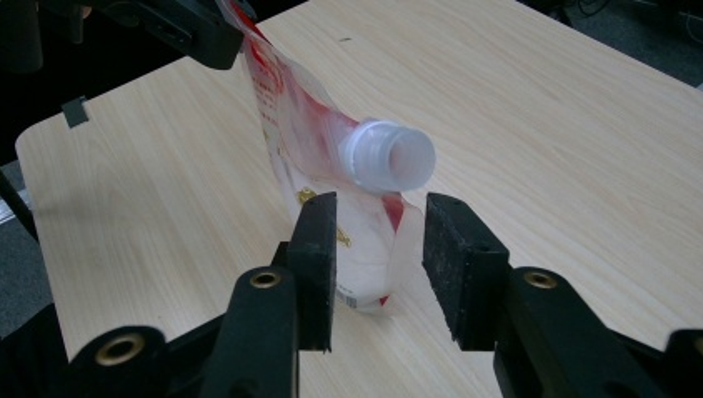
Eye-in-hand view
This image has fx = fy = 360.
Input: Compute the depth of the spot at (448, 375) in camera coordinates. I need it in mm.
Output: 241 mm
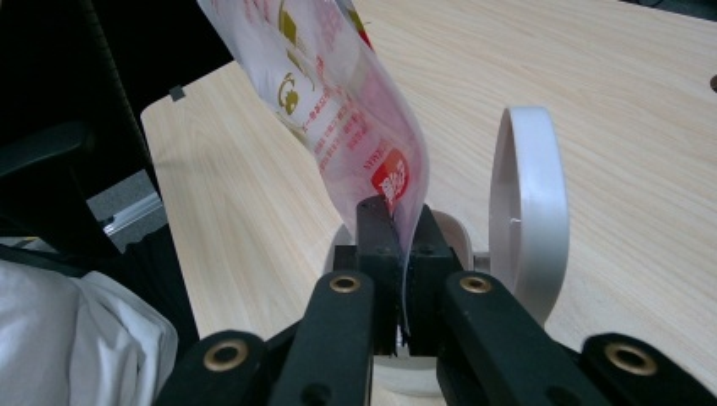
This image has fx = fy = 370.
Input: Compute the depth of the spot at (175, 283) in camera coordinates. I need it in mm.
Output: 444 mm
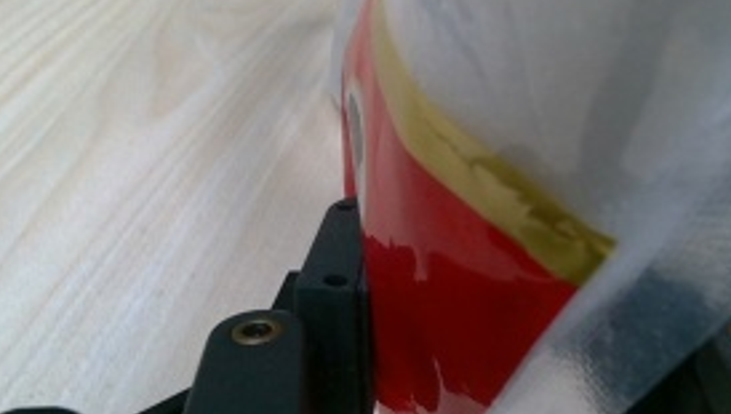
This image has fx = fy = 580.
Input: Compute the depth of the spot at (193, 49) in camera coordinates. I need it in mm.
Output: 274 mm
